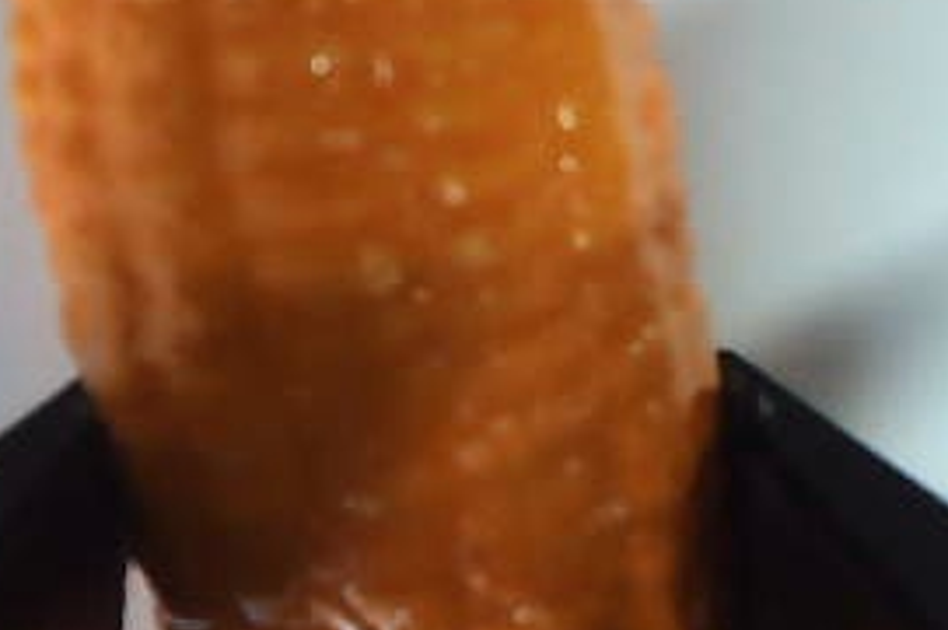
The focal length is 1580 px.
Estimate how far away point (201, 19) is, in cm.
10.3
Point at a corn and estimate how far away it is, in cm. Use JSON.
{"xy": [344, 89], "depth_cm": 10.2}
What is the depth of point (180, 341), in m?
0.11
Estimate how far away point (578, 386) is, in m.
0.11
